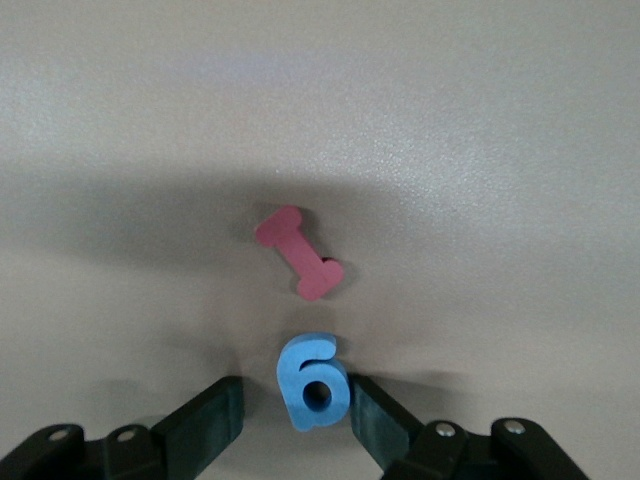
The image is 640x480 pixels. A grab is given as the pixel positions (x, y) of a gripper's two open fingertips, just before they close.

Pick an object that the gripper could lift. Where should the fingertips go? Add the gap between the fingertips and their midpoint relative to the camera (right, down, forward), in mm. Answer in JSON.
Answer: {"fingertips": [[224, 222], [375, 280]], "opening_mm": 56, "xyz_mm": [-8, 3, 135]}

